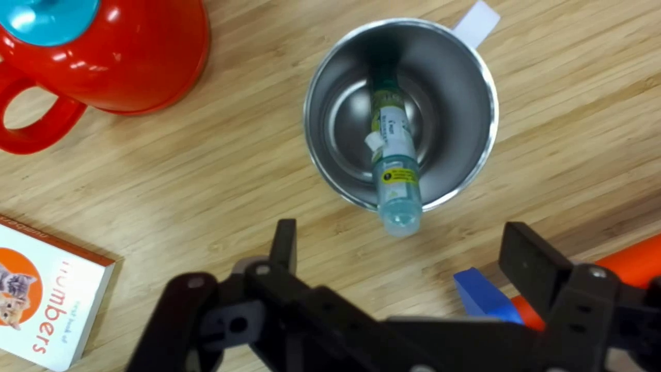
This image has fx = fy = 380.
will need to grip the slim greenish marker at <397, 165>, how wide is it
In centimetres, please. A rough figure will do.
2

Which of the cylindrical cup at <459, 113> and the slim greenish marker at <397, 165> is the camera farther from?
cylindrical cup

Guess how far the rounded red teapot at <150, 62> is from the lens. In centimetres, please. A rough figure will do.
21

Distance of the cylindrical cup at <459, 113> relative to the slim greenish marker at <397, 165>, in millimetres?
65

